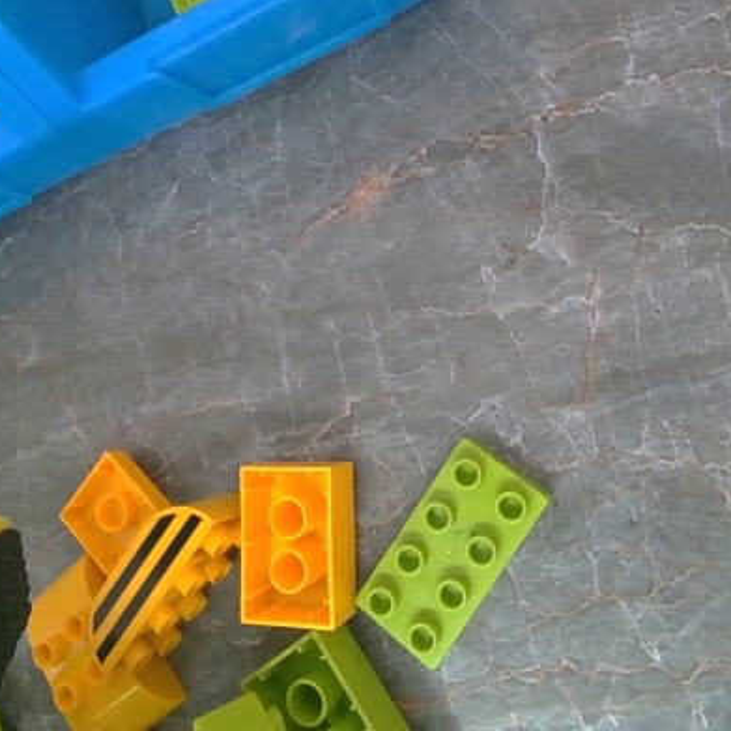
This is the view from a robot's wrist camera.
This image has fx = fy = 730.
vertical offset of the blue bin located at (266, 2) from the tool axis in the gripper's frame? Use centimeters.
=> Go 5.1 centimeters up.
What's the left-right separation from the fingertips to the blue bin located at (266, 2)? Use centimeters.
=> Maybe 3.5 centimeters to the left.
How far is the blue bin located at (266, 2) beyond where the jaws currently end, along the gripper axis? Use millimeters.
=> 163 millimeters or so.
